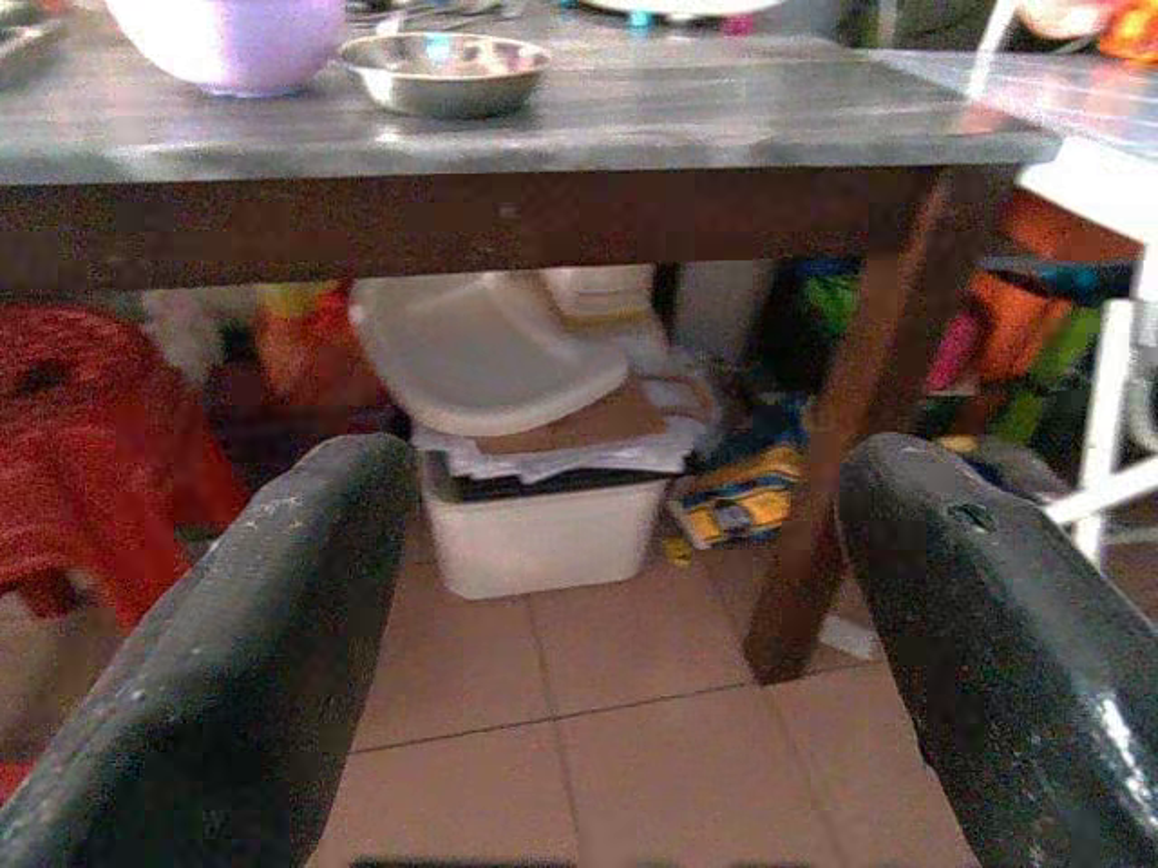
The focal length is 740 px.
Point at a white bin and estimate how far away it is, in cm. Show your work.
Location: (543, 525)
Endpoints: (429, 524), (647, 548)
Size in the image = sqrt((647 - 429)^2 + (548 - 524)^2) = 219 px
Actual size: about 32.0 cm
Depth = focal length * actual size / size in the image = 740 * 32.0 / 219 = 108.1 cm
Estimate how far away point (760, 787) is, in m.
0.886
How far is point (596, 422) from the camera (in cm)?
98.0
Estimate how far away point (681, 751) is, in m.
0.916
